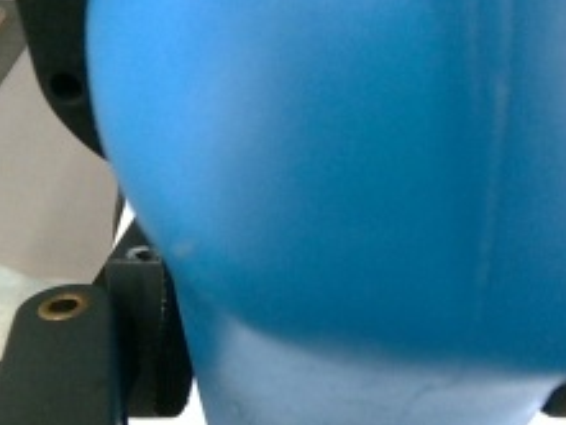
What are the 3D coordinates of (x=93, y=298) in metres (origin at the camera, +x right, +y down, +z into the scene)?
(-0.026, 0.012, 0.077)

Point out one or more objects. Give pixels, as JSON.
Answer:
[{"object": "bottle", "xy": [441, 113]}]

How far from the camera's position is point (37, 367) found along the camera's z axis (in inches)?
2.51

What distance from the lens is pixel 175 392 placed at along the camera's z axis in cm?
8.4

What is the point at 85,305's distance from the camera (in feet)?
0.250

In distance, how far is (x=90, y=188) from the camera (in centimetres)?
119.2

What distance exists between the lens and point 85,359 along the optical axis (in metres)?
0.065

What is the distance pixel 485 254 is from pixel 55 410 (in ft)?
0.145

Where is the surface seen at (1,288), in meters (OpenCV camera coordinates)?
(-0.215, 0.057, 0.431)

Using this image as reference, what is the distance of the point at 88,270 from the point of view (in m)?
1.066

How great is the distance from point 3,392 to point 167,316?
0.085ft

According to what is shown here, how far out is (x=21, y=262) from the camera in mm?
1074

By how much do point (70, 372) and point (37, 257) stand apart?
111.7 cm

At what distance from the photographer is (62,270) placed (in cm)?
106.6
